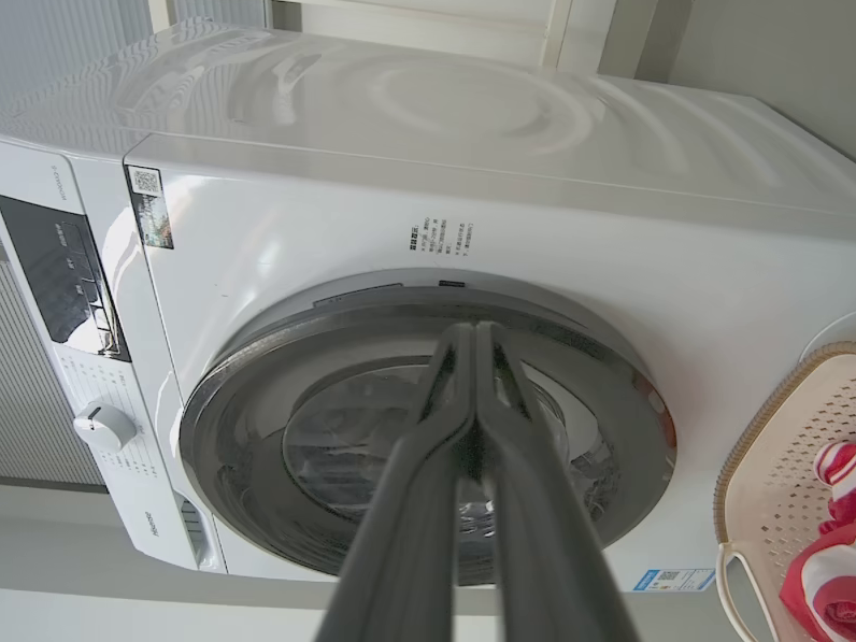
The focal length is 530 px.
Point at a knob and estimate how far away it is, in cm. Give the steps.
Location: (102, 425)
Endpoints: (84, 408), (122, 446)
Apparent span = sqrt((122 - 84)^2 + (446 - 408)^2) = 54 px
Real span ≈ 5.4 cm
Depth = focal length * real span / apparent span = 530 * 5.4 / 54 = 53.0 cm
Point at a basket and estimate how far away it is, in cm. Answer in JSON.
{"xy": [843, 396], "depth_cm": 48.4}
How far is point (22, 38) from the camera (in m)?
1.119
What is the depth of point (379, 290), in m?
0.413
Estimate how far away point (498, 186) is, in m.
0.421
